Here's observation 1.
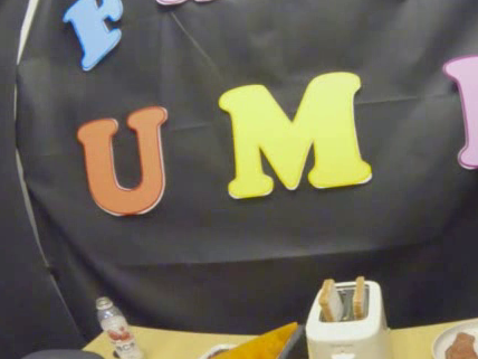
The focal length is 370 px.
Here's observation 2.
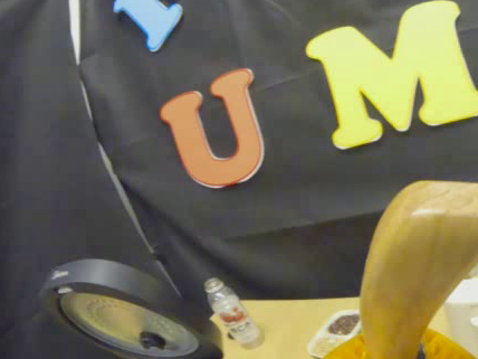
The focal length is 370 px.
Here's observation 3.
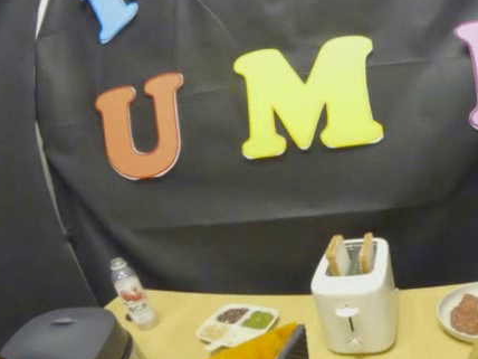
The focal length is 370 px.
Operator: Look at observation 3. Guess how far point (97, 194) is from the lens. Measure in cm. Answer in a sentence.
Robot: Along the camera's viewing axis, point (97, 194) is 105.1 centimetres out.
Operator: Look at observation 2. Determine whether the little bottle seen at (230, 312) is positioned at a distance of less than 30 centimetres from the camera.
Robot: no
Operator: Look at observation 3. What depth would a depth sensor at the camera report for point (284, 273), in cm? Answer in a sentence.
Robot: Seen from the camera, point (284, 273) lies at a depth of 91.5 centimetres.
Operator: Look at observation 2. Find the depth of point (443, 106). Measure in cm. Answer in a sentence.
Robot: Point (443, 106) sits 64.3 centimetres from the camera.
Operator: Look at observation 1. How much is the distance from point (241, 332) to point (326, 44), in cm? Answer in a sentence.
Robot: The straight-line distance between point (241, 332) and point (326, 44) is 87.2 centimetres.
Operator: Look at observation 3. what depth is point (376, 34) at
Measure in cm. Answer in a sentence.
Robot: Point (376, 34) has a depth from the camera of 77.4 centimetres.
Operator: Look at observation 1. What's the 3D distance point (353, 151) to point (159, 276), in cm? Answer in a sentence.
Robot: The 3D distance between point (353, 151) and point (159, 276) comes to 64.1 centimetres.
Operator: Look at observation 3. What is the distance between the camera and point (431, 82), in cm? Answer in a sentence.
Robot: From where the picture was taken, point (431, 82) is about 72.5 centimetres away.
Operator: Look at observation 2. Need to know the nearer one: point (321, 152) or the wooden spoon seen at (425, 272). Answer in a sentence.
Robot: Of point (321, 152) and the wooden spoon seen at (425, 272), the camera is closer to the wooden spoon seen at (425, 272).
